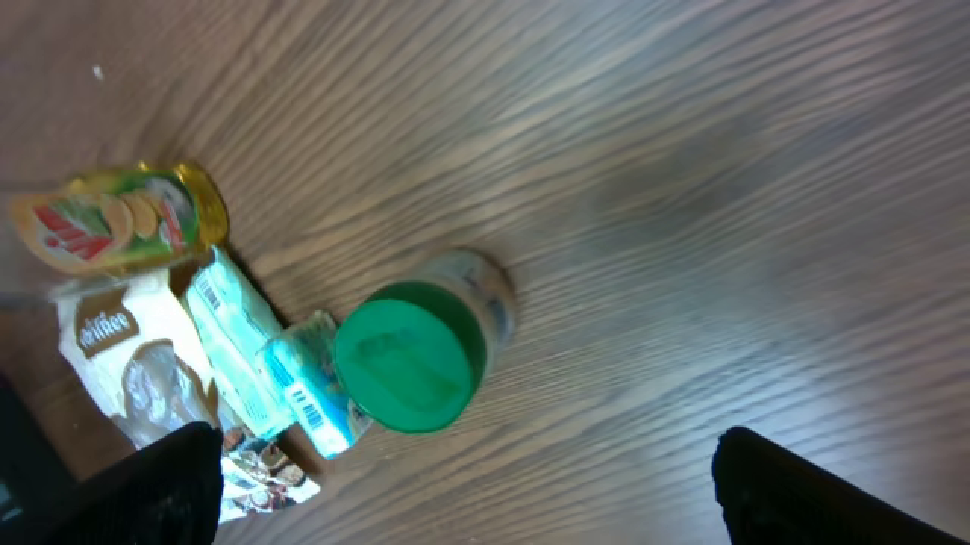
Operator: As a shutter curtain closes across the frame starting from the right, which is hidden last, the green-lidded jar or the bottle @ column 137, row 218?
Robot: the bottle
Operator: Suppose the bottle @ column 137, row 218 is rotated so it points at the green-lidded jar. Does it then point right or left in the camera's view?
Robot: right
